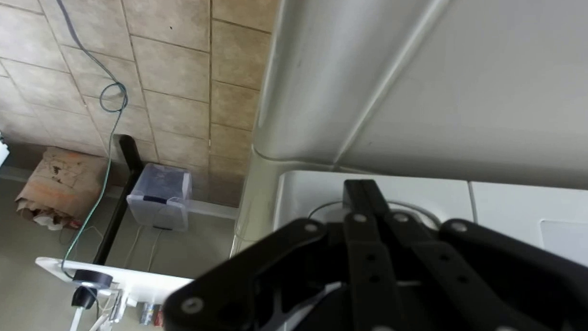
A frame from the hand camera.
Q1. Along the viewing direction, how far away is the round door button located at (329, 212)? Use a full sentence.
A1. The depth at the round door button located at (329, 212) is 0.176 m.

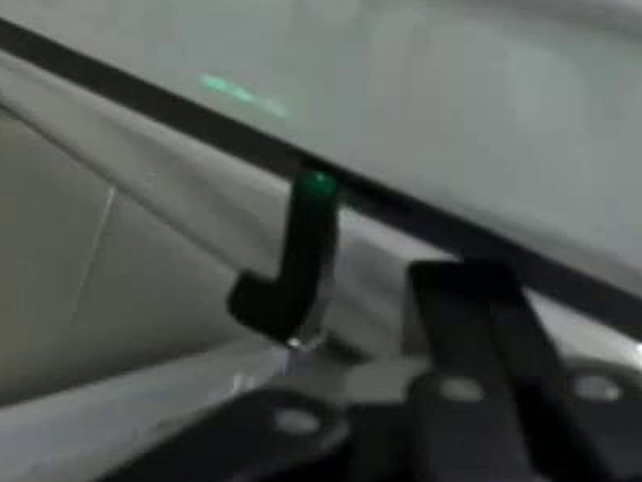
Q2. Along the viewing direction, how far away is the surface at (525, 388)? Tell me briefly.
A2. The depth at the surface at (525, 388) is 0.134 m.

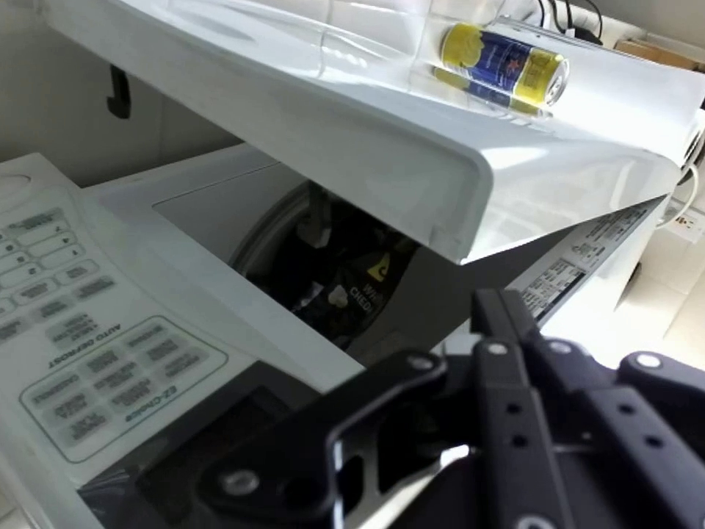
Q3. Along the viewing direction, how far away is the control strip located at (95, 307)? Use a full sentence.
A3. The depth at the control strip located at (95, 307) is 0.251 m.

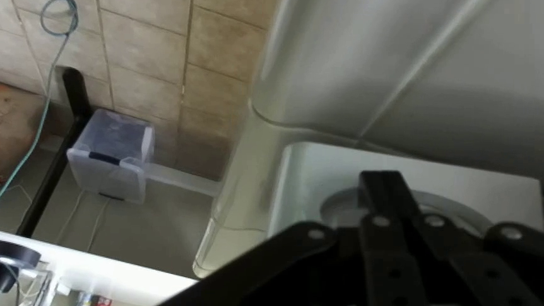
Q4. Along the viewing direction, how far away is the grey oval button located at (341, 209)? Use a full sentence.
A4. The depth at the grey oval button located at (341, 209) is 0.167 m.

